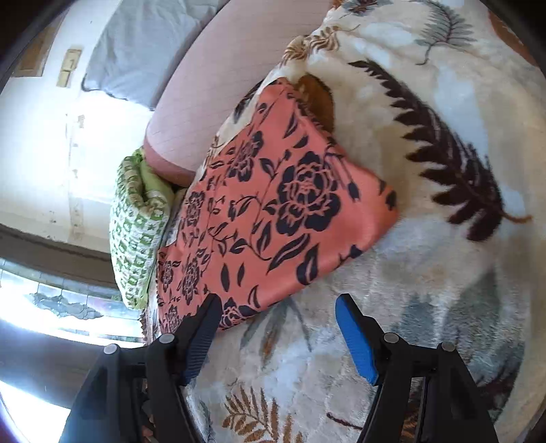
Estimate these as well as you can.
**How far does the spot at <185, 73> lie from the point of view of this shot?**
0.366 meters.

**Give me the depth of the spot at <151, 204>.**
0.510 meters.

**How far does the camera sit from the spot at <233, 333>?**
0.221 meters.

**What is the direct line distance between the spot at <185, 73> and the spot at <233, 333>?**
0.574 meters.

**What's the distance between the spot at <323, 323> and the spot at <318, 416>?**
0.076 meters.

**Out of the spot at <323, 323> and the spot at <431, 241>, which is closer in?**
The spot at <431, 241>.

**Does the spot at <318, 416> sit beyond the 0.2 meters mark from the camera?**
No.

